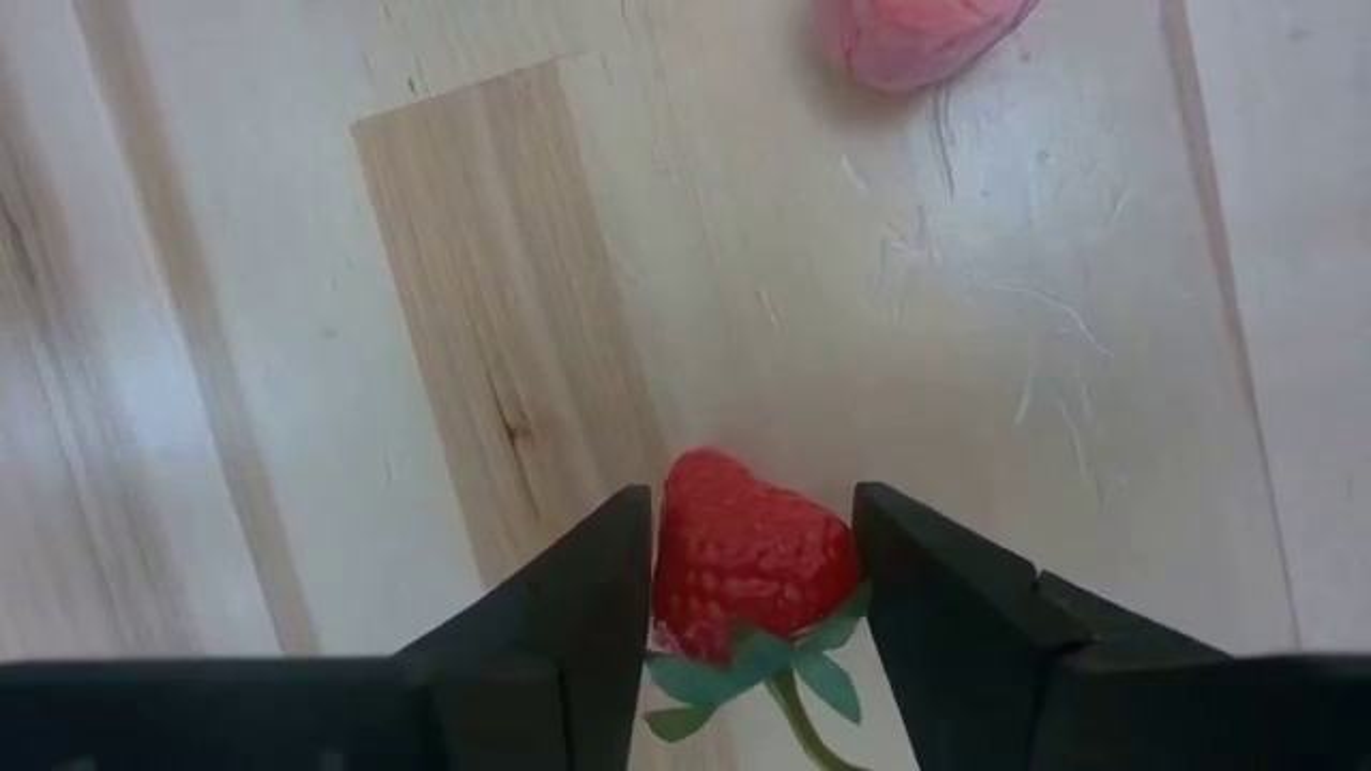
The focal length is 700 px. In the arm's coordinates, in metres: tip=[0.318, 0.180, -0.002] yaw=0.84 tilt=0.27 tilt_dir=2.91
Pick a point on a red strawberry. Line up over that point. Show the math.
Red strawberry: at (748, 568)
Where the gripper would land: (756, 507)
Offset right in the picture ≈ -0.001 m
Offset up in the picture ≈ -0.005 m
Picture right, in the arm's axes = (cos(yaw), sin(yaw)) = (cos(0.84), sin(0.84)) = (0.667, 0.745)
Picture up, in the arm's axes = (-sin(yaw), cos(yaw)) = (-0.745, 0.667)
Move = offset right × picture right + offset up × picture up = -0.001 × (0.667, 0.745) + (-0.005) × (-0.745, 0.667) = (0.003, -0.004) m
New position = tip + move = (0.318, 0.180) + (0.003, -0.004) = (0.321, 0.176) m
Distance to move = √(0.003² + (-0.004)²) = 0.005 m
Lined up before moving (within 0.02 m)? 0.005 < 0.02, so yes
